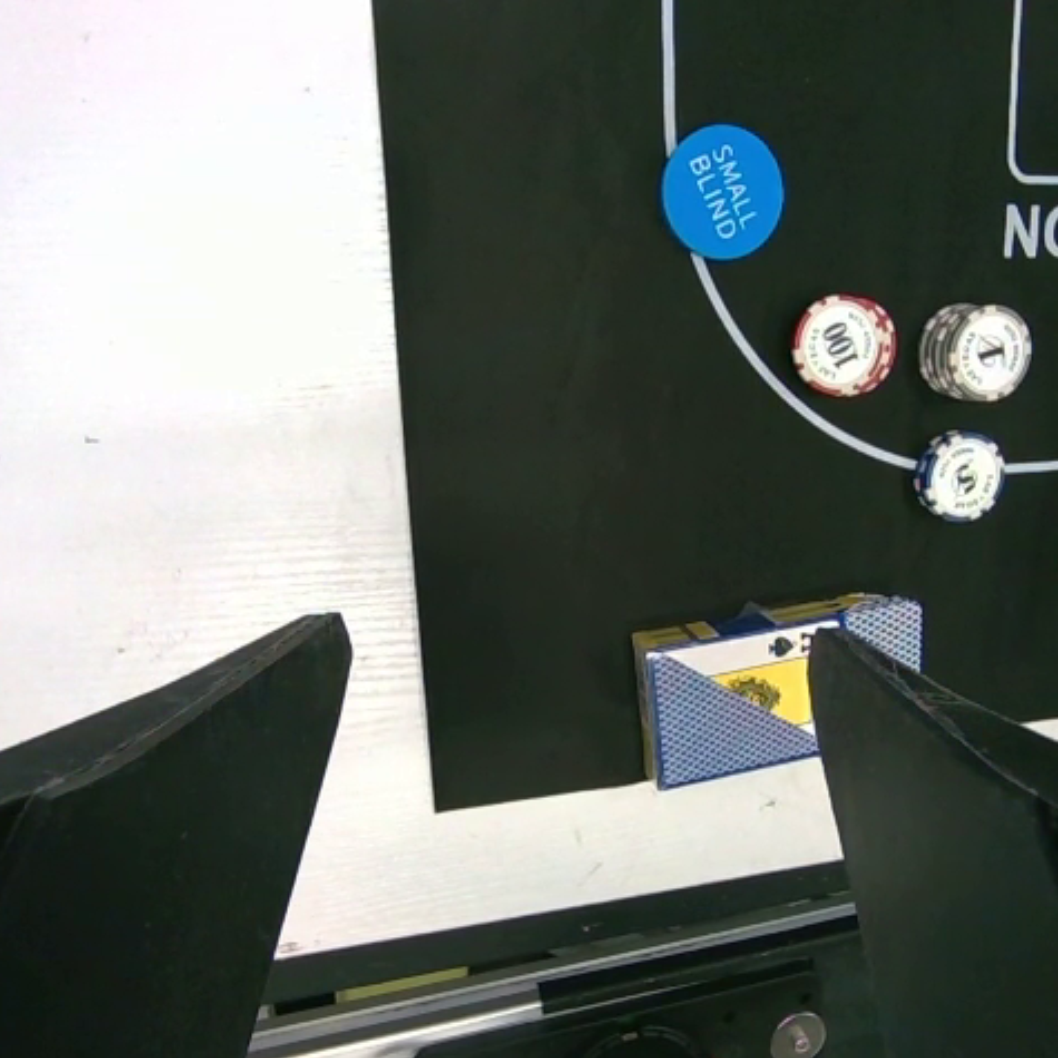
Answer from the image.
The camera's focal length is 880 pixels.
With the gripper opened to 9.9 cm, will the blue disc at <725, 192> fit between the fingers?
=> Yep
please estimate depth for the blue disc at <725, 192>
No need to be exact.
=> The blue disc at <725, 192> sits about 34 cm away.
